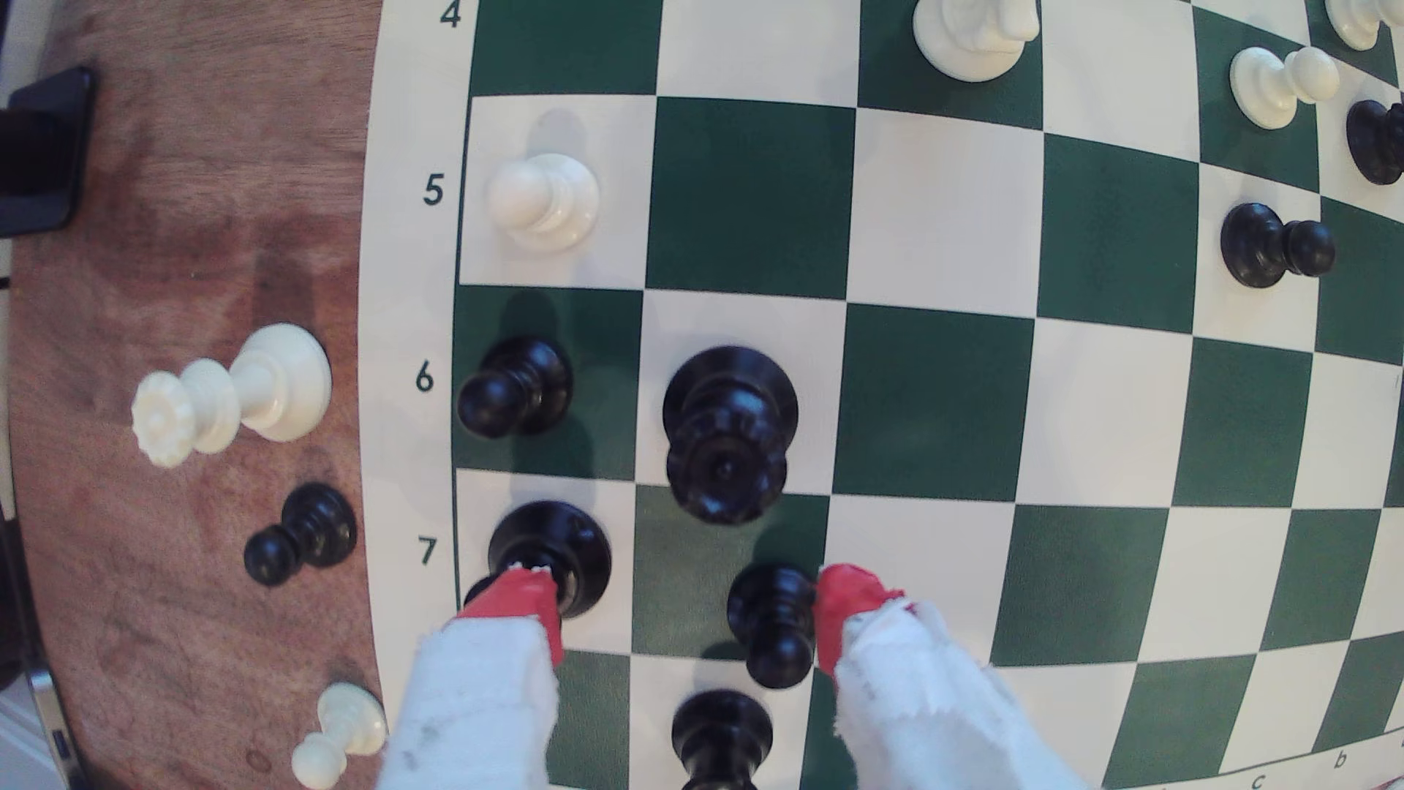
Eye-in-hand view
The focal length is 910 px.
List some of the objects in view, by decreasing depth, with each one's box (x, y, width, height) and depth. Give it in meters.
1. white chess piece: [291, 682, 97, 108], 0.175 m
2. black chess piece: [671, 689, 102, 101], 0.170 m
3. green and white chessboard: [360, 0, 1044, 790], 0.164 m
4. black chess piece: [727, 563, 88, 126], 0.164 m
5. black chess piece: [244, 482, 113, 105], 0.164 m
6. black chess piece: [464, 500, 148, 118], 0.163 m
7. black chess piece: [456, 336, 117, 103], 0.154 m
8. white chess piece: [132, 324, 199, 144], 0.153 m
9. black chess piece: [1220, 203, 116, 85], 0.151 m
10. black chess piece: [663, 346, 136, 178], 0.145 m
11. white chess piece: [1230, 47, 110, 82], 0.144 m
12. white chess piece: [486, 154, 114, 98], 0.136 m

